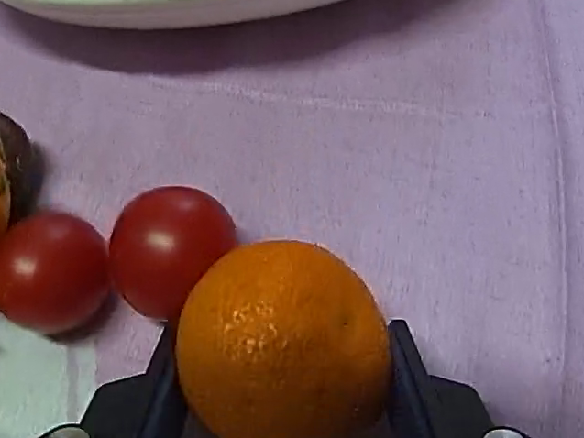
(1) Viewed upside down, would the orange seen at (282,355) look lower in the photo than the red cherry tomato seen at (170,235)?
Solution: no
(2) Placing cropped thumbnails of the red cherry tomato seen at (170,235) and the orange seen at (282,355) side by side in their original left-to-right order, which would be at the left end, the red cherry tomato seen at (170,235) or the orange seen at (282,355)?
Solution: the red cherry tomato
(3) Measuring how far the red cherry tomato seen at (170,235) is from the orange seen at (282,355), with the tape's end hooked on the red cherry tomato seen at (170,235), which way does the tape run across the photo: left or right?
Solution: right
